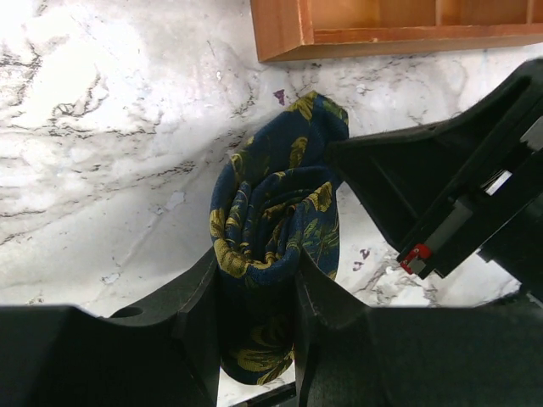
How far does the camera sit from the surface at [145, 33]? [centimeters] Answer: 16.1 cm
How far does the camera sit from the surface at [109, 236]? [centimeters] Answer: 17.4 cm
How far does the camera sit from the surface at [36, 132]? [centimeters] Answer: 15.0 cm
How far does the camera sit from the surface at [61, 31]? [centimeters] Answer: 14.6 cm
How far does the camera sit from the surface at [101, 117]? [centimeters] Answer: 16.0 cm
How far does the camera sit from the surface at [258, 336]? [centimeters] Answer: 12.0 cm
